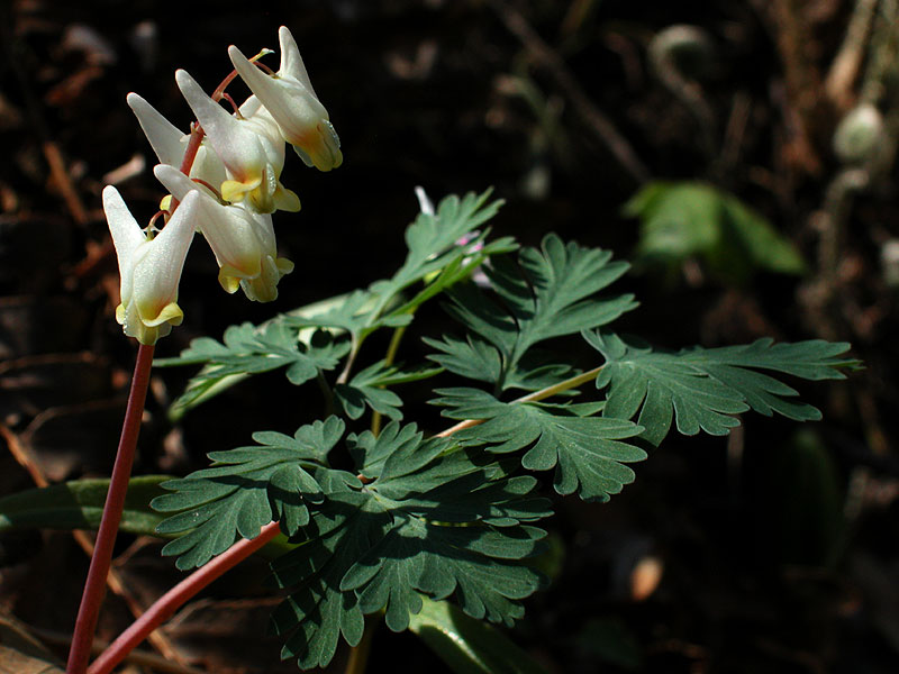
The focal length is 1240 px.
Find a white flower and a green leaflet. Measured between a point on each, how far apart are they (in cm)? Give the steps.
White flower: pixel (150, 266), depth ≈ 13.7 cm
Green leaflet: pixel (709, 382), depth ≈ 15.3 cm
Gap across the image ≈ 6.7 cm
Depth gap = 15.3 − 13.7 = 1.6 cm
Distance = √(gap across the image² + depth gap²) = √(6.7² + 1.6²) = 6.9 cm
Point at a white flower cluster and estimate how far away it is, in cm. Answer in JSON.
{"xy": [220, 190], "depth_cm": 14.3}
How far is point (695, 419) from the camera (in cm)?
14.8
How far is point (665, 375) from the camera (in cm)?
15.5
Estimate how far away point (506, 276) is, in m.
0.176
